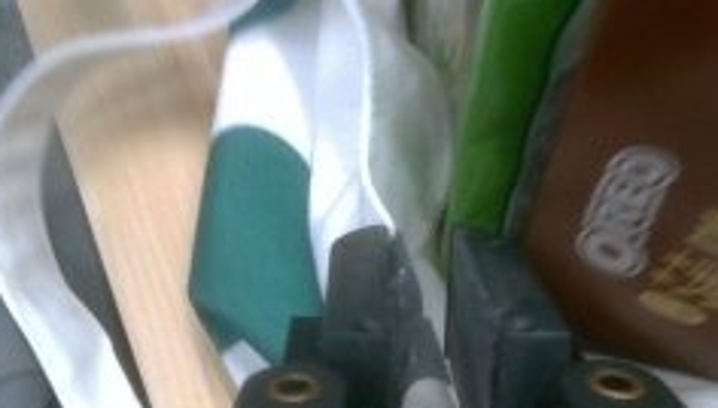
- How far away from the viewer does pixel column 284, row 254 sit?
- Approximately 15.6 centimeters
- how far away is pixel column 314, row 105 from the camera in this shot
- Approximately 16.9 centimeters
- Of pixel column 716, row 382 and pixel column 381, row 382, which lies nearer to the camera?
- Pixel column 381, row 382
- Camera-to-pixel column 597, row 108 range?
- Approximately 9.4 centimeters
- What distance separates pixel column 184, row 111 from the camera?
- Approximately 23.5 centimeters
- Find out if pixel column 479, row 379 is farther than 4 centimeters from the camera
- Yes
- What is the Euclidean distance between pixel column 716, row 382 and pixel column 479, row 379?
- Approximately 10.4 centimeters
